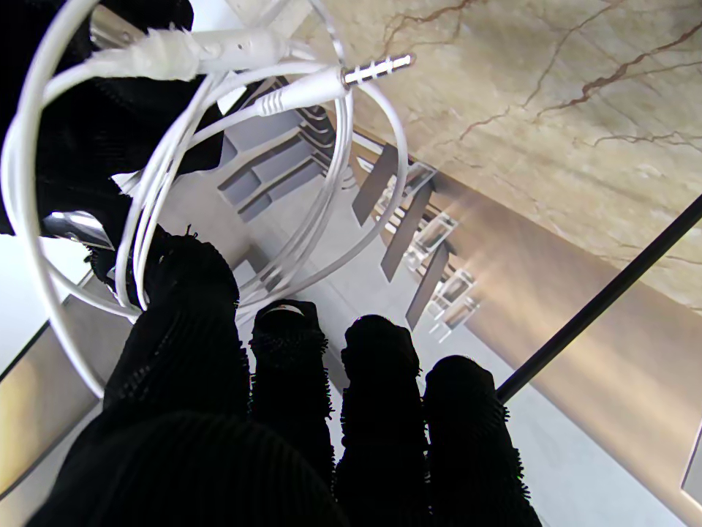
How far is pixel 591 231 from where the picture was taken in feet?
1.256

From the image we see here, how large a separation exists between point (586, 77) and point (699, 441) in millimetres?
324

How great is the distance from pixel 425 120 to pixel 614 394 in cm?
32.9

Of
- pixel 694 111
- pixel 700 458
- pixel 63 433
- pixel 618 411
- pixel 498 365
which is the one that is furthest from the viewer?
pixel 63 433

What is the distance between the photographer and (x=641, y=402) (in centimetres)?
39.7

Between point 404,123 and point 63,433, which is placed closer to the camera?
point 404,123

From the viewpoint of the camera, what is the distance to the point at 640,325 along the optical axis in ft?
1.372

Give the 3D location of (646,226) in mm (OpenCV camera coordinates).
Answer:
(208, -26, 317)

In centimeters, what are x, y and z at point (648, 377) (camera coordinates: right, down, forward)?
(27.0, 10.5, 40.2)

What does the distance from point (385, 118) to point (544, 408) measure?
395 mm

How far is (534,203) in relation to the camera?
1.398 feet

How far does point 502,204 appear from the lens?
0.496 m

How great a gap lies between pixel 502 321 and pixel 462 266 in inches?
3.36

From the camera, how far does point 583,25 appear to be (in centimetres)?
21.7

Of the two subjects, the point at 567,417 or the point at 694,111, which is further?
the point at 567,417

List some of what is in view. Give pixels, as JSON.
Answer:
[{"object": "jack plug", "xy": [375, 70]}, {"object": "coil", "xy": [167, 182]}]

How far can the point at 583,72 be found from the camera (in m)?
0.242

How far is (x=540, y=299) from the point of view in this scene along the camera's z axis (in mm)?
471
